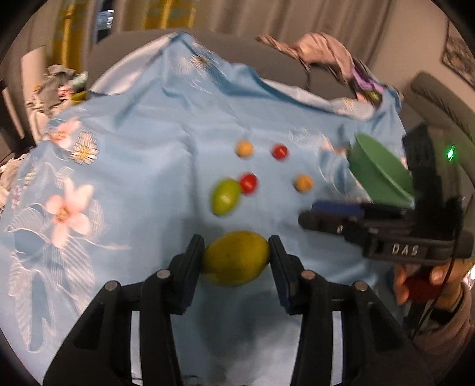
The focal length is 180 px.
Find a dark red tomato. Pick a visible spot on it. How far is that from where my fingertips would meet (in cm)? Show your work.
Where the fingertips would meet: at (237, 241), depth ≈ 13.1 cm
Dark red tomato: at (248, 181), depth ≈ 22.6 cm
Ahead = object depth − fingertip depth = 22.6 − 13.1 = 9.5 cm
Right of the fingertips ≈ 1.3 cm
Down from the fingertips ≈ -5.0 cm
Total distance = √(ahead² + right² + down²) = √(9.5² + 1.3² + (-5.0)²) = 10.8 cm
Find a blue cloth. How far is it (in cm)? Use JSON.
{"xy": [111, 196], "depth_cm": 17.5}
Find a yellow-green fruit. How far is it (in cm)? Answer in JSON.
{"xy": [233, 260], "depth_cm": 9.9}
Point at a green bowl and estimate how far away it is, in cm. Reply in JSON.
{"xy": [378, 170], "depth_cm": 24.2}
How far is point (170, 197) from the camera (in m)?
0.19
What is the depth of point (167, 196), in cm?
18.8
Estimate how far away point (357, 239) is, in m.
0.11
